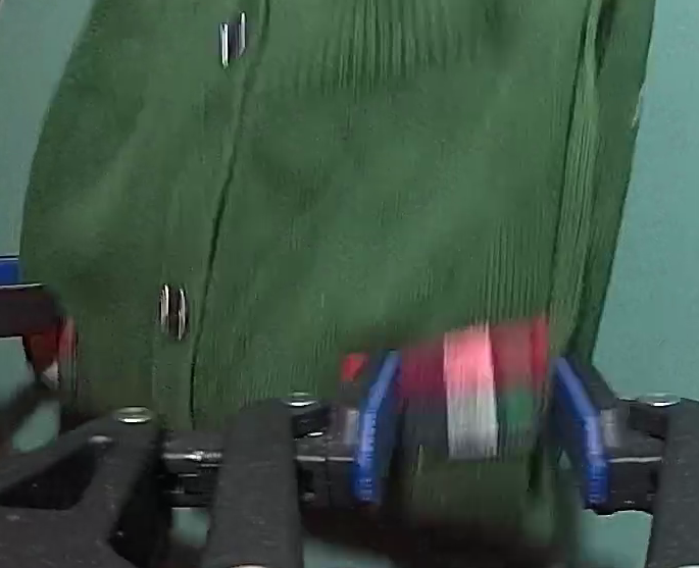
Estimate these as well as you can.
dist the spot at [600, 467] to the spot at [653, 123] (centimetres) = 12.8
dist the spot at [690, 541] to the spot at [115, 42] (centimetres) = 27.2
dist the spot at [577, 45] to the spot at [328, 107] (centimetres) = 7.2
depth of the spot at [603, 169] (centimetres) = 18.5
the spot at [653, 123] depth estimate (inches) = 7.4
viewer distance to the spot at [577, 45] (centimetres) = 17.0
